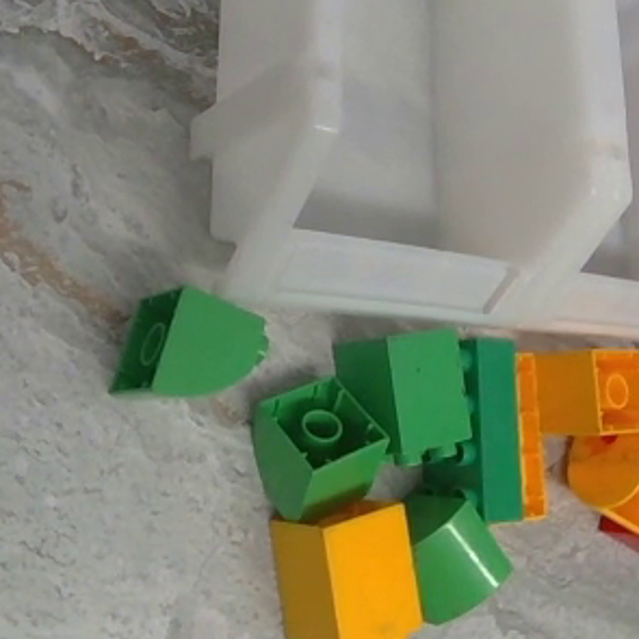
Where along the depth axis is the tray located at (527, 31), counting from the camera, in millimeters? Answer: 314 mm
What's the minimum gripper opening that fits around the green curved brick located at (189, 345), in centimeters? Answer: 3.0 cm
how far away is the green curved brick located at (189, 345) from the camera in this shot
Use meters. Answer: 0.239 m
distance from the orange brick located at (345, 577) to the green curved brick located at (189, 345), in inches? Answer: 3.3 in
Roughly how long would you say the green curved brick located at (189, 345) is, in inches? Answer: 1.7 in
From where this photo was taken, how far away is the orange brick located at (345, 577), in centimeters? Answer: 25.1 cm
